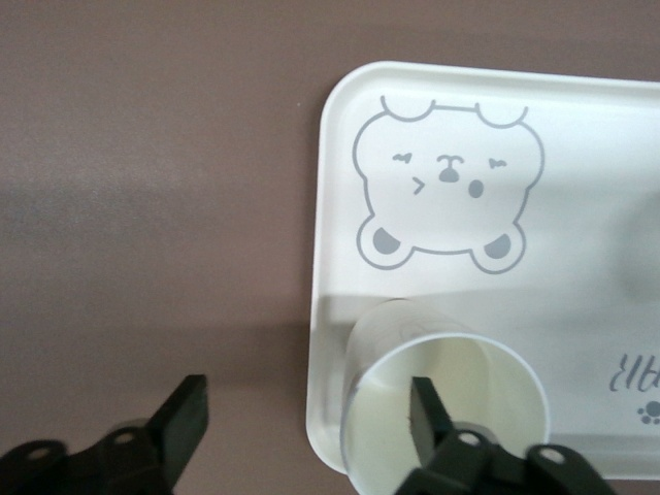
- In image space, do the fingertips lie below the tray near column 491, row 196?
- Yes.
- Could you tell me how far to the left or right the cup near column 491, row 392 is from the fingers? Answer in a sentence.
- Relative to the jaws, the side-to-side position of the cup near column 491, row 392 is 7.9cm to the right.
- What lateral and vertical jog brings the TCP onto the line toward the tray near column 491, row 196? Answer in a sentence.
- To aim the arm at the tray near column 491, row 196, jog it 9.6cm to the right and 8.7cm up.
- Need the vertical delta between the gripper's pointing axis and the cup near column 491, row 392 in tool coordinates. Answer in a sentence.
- From the hand camera's perspective, the cup near column 491, row 392 is offset from the gripper centerline by 0.1cm up.
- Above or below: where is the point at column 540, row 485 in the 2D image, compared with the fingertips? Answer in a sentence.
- The point at column 540, row 485 appears below the fingertips in the 2D image.
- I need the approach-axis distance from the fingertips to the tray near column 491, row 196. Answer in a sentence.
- In the pointing direction, the distance still to close between the jaws and the tray near column 491, row 196 is 5.9cm.
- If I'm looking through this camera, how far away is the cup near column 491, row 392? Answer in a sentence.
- The cup near column 491, row 392 sits 17.2cm from the camera.
